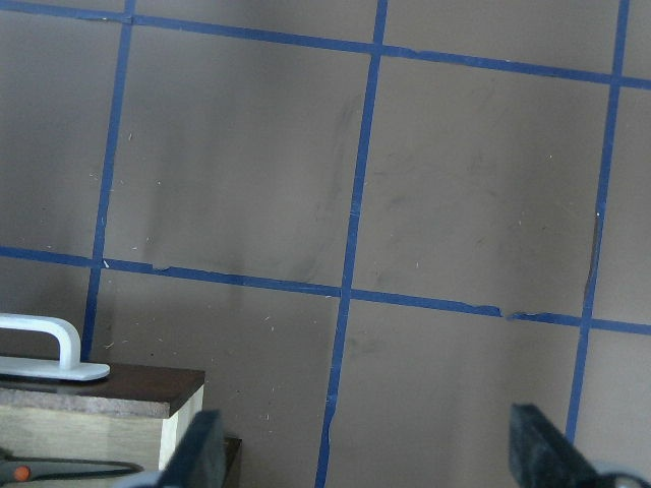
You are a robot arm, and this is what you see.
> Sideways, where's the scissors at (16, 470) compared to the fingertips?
My estimate is 23.4cm to the left.
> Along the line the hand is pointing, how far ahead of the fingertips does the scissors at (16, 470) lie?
15.9cm or so.
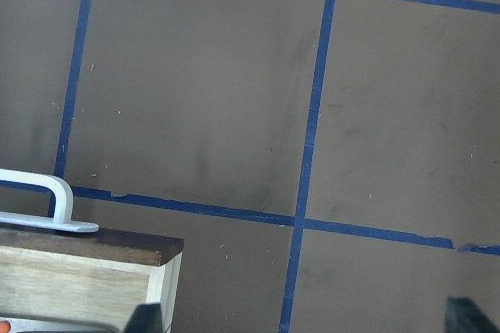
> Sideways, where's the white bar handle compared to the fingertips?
My estimate is 14.9cm to the left.
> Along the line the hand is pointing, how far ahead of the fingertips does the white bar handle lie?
14.4cm or so.
